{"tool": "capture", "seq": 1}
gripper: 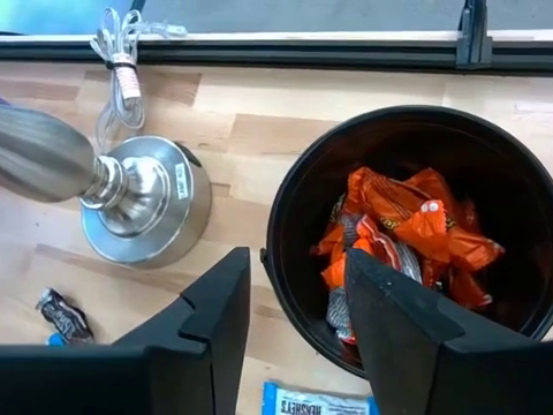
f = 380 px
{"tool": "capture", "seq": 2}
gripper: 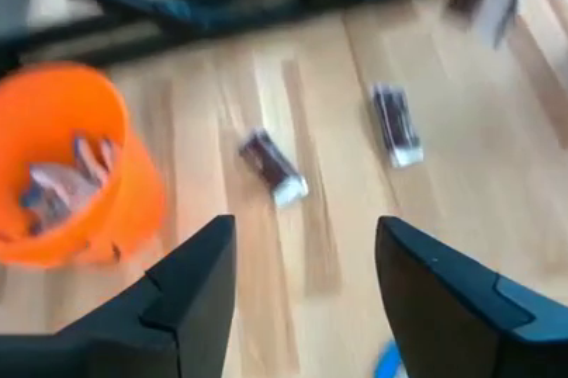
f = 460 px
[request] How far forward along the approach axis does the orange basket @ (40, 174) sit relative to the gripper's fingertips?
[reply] I'd say 0.248 meters.
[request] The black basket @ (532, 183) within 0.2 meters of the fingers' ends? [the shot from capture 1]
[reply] Yes.
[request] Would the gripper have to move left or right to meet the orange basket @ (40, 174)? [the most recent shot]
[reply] Left, no doubt.
